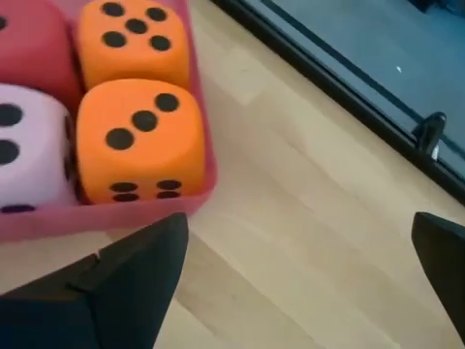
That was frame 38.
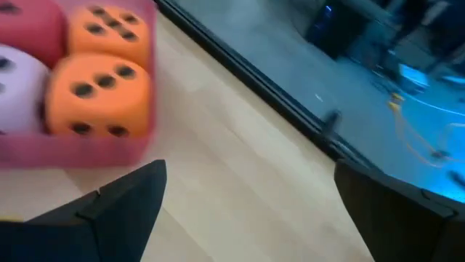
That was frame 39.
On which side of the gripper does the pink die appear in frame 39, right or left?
left
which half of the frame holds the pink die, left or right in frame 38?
left
